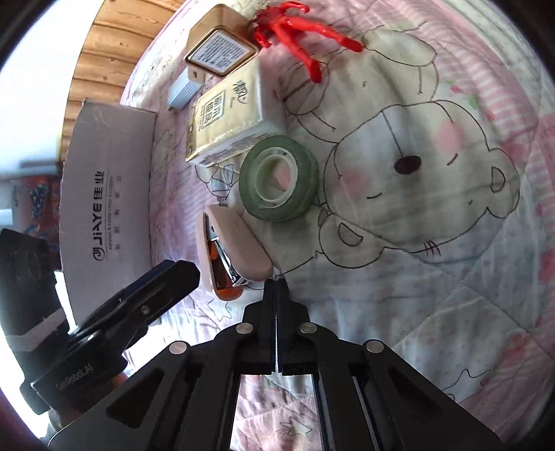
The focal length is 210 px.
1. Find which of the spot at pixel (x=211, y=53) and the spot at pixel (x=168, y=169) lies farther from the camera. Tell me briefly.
I'd go with the spot at pixel (x=168, y=169).
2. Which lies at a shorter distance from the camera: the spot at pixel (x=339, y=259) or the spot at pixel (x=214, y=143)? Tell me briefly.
The spot at pixel (x=339, y=259) sits closer.
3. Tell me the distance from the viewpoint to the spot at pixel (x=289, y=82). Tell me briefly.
111 millimeters, roughly.
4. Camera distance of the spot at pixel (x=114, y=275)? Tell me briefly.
199 millimeters or so.
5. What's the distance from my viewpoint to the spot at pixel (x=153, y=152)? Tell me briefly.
The spot at pixel (x=153, y=152) sits about 239 millimeters away.
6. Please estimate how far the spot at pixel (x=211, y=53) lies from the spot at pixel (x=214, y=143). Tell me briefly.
That's roughly 85 millimeters.
